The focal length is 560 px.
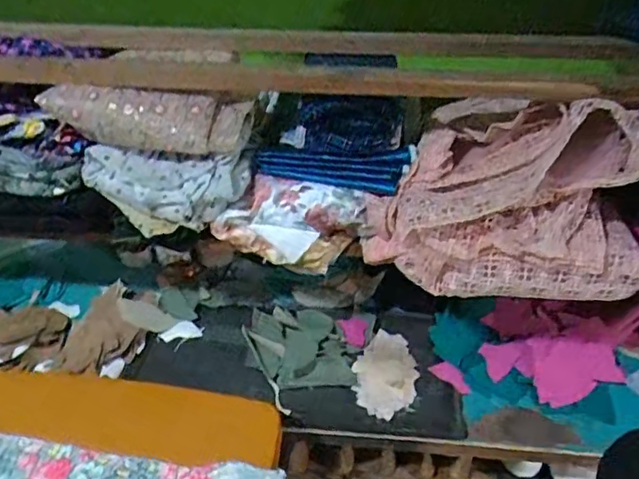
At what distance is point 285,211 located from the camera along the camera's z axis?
72.1cm

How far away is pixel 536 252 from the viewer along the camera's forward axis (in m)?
0.638

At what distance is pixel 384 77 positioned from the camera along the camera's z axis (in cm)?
64.5

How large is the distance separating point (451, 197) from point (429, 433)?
0.364 meters

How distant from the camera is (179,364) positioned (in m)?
0.931

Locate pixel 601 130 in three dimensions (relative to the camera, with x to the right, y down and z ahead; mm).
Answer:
(298, -115, 600)

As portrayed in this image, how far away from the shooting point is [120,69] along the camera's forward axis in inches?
26.47

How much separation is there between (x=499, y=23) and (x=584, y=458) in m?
0.625

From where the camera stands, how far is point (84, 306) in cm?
101.8

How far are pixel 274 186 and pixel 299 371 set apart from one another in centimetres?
31.7

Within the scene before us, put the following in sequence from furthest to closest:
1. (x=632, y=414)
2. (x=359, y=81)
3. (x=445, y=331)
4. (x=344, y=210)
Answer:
(x=445, y=331) → (x=632, y=414) → (x=344, y=210) → (x=359, y=81)

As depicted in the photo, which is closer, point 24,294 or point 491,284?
point 491,284

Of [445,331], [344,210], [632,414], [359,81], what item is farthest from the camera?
[445,331]

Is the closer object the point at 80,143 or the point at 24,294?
the point at 80,143

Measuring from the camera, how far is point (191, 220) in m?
0.724

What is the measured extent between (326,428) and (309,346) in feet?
0.432

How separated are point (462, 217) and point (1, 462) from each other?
62.3 cm

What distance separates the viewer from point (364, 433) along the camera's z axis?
82.8 centimetres

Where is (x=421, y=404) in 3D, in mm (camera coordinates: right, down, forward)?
(152, 246, 842)

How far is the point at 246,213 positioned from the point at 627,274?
0.462 m

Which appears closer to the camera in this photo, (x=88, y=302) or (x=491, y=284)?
(x=491, y=284)

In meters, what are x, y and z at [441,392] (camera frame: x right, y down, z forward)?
(0.188, 0.235, 0.870)

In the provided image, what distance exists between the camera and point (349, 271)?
3.623ft
